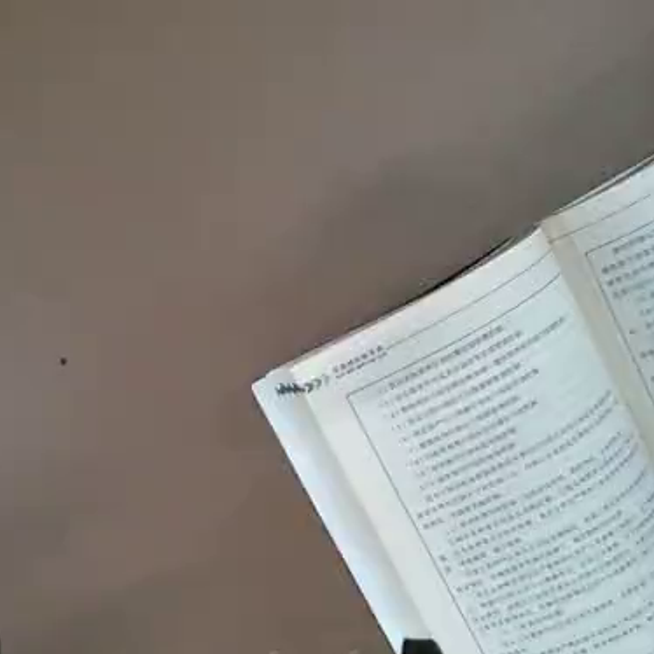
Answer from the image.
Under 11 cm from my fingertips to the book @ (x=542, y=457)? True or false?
false

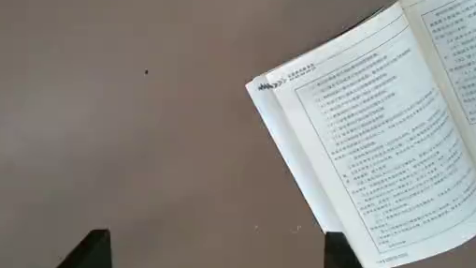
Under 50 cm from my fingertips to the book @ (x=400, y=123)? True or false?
true

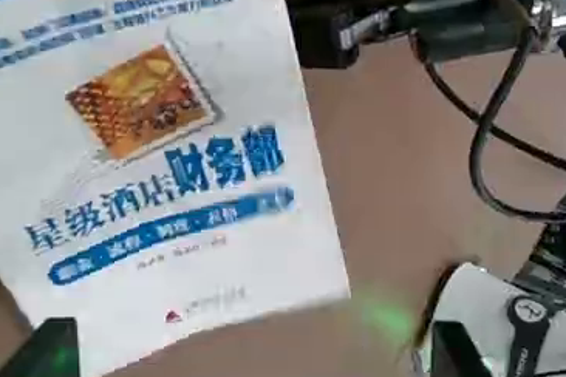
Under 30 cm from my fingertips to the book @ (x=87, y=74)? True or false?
true

